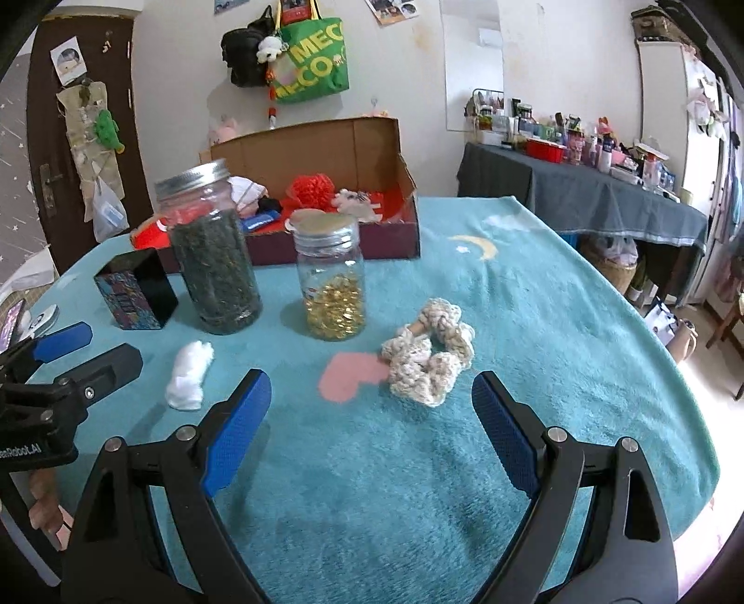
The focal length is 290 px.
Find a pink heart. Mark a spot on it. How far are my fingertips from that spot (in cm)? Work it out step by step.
Where the fingertips would meet: pixel (372, 375), depth ≈ 12.9 cm
Pink heart: pixel (351, 374), depth ≈ 17.1 cm
Ahead = object depth − fingertip depth = 17.1 − 12.9 = 4.2 cm
Right of the fingertips ≈ -1.2 cm
Down from the fingertips ≈ 1.1 cm
Distance = √(ahead² + right² + down²) = √(4.2² + (-1.2)² + 1.1²) = 4.5 cm
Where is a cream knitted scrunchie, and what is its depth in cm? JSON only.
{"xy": [428, 358], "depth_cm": 14.7}
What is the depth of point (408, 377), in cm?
13.8
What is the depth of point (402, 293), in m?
0.239
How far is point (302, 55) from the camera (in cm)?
81.7
